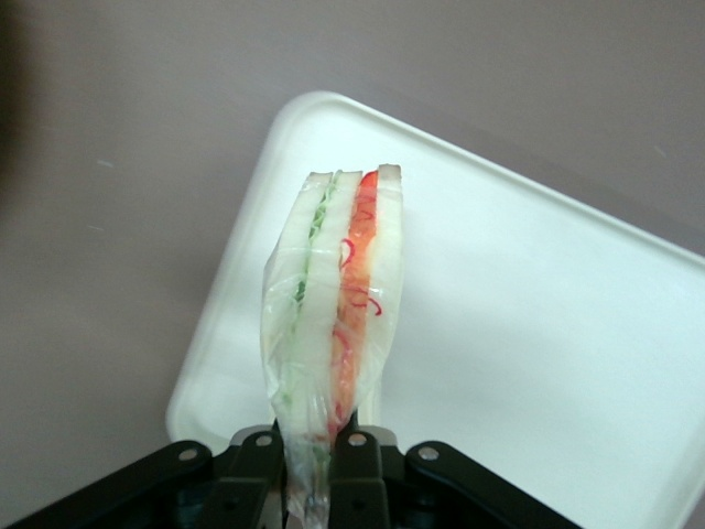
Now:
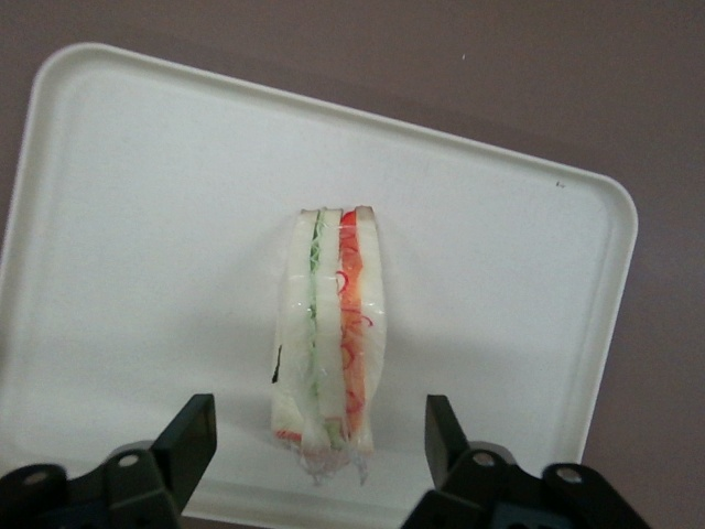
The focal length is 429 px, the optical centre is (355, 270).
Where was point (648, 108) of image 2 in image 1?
out of view
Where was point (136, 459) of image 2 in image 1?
on the gripper
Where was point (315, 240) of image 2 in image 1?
moved
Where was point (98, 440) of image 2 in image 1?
hidden
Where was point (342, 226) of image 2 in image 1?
moved
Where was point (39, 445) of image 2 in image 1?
[221, 425]
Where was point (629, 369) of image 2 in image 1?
out of view
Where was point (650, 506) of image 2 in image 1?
out of view
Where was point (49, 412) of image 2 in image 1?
[234, 400]
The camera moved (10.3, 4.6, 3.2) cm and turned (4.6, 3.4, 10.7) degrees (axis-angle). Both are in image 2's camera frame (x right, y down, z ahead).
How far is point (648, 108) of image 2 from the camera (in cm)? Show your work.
In image 1: out of view, so can't triangulate
Depth: about 28.8 cm
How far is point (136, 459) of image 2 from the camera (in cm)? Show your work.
In image 1: it moves with the camera, so can't triangulate
Depth: about 10.9 cm
